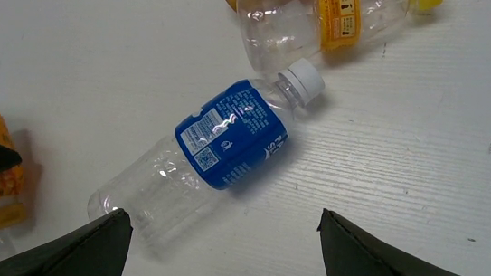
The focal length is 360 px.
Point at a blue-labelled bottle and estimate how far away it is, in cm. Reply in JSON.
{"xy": [242, 126], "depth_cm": 25.0}
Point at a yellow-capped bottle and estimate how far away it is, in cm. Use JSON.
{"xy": [292, 20], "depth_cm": 25.2}
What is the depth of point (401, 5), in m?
0.250
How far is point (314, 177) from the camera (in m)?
0.283
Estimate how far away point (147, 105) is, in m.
0.353
